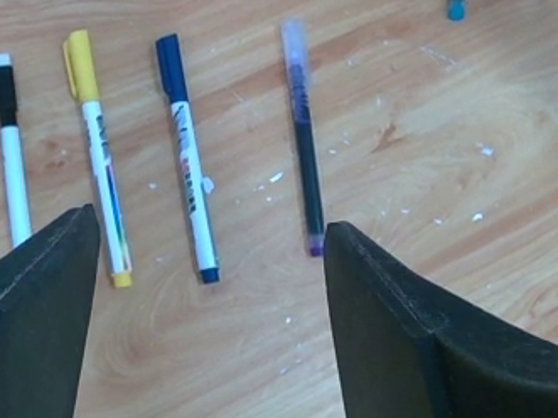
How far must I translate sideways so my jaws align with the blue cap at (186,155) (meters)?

Left by 0.016 meters.

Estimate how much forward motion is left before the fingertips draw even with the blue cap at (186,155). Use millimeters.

Approx. 143 millimeters.

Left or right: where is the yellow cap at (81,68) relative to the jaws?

Left.

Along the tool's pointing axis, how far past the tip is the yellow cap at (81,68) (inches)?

Approx. 7.0 inches.

